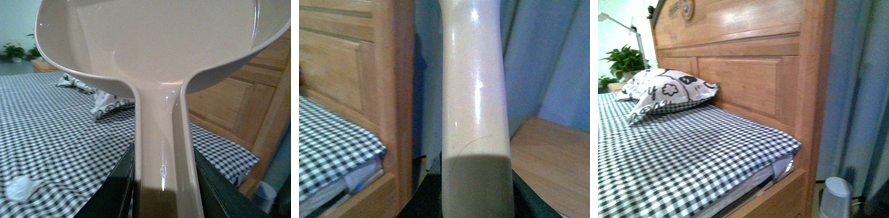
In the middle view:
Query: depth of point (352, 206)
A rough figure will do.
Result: The depth of point (352, 206) is 44 cm.
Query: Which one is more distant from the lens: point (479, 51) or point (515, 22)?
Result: Ranking point (479, 51) and point (515, 22) by depth, the farther comes out as point (515, 22).
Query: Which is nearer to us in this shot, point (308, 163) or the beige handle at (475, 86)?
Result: Out of point (308, 163) and the beige handle at (475, 86), closest to the camera is the beige handle at (475, 86).
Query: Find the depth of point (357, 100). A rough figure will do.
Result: From the lens, point (357, 100) is about 54 cm away.
